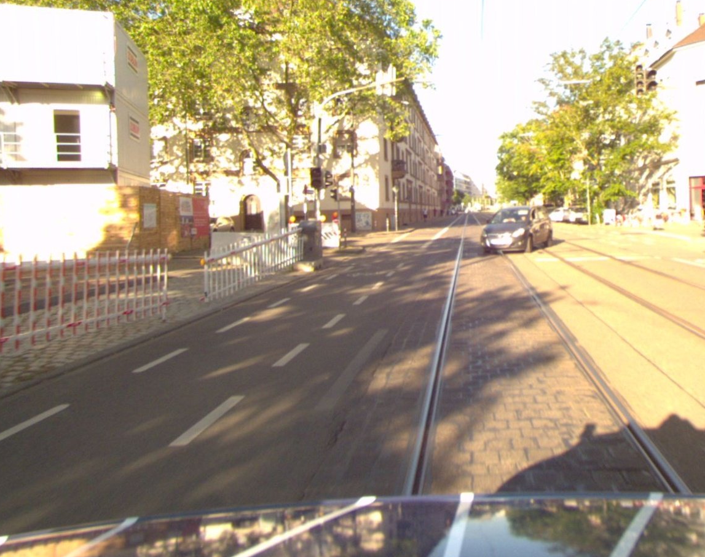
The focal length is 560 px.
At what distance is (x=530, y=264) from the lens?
48.9 ft

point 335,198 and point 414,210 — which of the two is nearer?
point 335,198

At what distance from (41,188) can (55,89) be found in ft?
11.4

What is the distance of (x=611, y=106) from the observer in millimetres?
34616

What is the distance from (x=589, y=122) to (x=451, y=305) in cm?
3234

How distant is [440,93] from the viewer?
3231cm

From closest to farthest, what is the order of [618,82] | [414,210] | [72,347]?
[72,347]
[618,82]
[414,210]

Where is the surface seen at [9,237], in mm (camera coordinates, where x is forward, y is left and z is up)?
(20658, 10635, 1466)

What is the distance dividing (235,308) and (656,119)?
38.6 metres

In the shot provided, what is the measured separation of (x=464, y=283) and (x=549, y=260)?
4.69m

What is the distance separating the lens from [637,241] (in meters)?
21.2

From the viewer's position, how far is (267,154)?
140 ft

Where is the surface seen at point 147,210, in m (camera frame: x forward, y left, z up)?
(21.26, 6.84, 2.48)

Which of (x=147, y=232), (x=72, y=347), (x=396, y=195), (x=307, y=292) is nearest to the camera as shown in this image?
(x=72, y=347)

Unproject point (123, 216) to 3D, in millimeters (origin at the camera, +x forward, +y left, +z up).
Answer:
(20586, 7341, 2171)

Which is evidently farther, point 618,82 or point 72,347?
point 618,82

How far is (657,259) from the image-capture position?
1467 cm

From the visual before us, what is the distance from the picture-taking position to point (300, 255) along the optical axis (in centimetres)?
1659

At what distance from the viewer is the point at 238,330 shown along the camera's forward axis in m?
9.23

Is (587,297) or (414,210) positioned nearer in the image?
(587,297)

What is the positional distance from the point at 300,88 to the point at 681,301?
32.1m

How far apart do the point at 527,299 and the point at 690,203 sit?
31685 millimetres

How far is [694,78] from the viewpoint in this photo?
32346 millimetres
